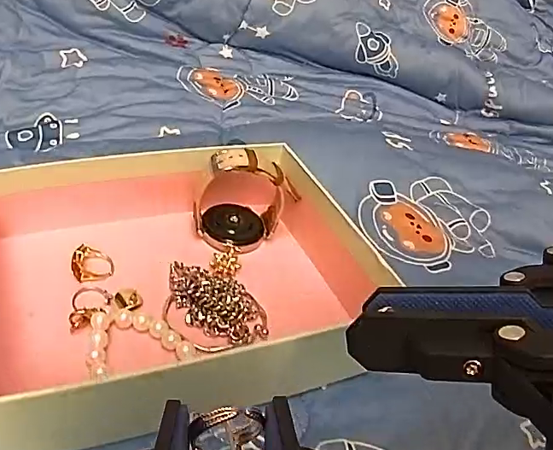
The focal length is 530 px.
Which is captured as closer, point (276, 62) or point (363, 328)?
point (363, 328)

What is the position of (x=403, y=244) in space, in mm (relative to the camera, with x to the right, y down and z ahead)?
(86, 12, 346)

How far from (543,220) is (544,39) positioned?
40.9 cm

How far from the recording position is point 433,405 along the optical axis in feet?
0.823

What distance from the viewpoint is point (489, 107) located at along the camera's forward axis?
0.571 m

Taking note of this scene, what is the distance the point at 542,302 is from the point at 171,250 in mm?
217

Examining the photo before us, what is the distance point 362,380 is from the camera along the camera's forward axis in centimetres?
25.9

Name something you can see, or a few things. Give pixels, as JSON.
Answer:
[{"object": "box", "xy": [147, 412]}]

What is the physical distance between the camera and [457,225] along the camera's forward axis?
1.229ft

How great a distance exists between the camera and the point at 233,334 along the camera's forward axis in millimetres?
264

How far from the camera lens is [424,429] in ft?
0.781

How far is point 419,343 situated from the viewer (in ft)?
0.444

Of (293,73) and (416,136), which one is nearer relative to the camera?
(416,136)

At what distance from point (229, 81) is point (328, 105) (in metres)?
0.101

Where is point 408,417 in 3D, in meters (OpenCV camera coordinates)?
(0.067, 0.094, 0.243)

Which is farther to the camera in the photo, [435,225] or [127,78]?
[127,78]

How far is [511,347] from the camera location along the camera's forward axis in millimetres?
113

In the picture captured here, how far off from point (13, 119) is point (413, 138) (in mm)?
337
